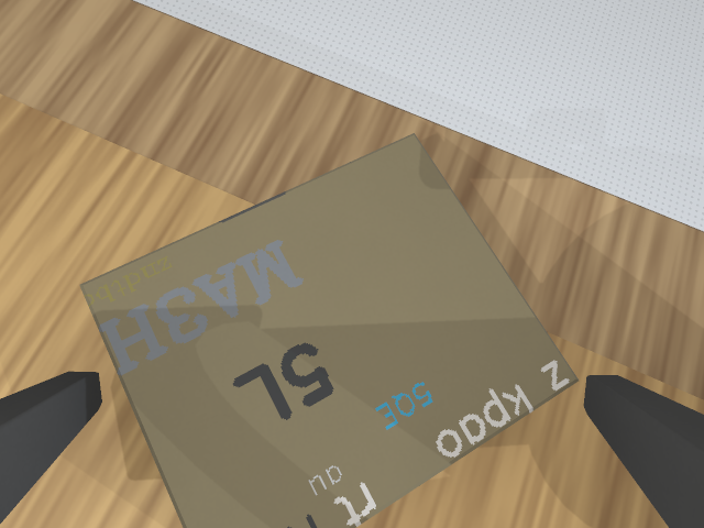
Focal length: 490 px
- When you look at this picture and think about how far things are from the camera, which would you say is nearer, the box near 323,348 or the spot at pixel 36,97?
[a] the box near 323,348
[b] the spot at pixel 36,97
- a
- Measure the straight-line distance from the spot at pixel 243,232 to the spot at pixel 11,116.
[a] 3.3in
[b] 1.8in
[c] 0.6in
[d] 1.0in
- a
- Which one's nearer, the spot at pixel 167,98 or the spot at pixel 296,262?
[a] the spot at pixel 167,98
[b] the spot at pixel 296,262
- b
- I want to know how far the spot at pixel 243,232 is from the camera.
[a] 7.5in
[b] 13.5in
[c] 4.1in
- c
- The spot at pixel 11,116 farther than the spot at pixel 468,523 by (inches)?
- 0.8in
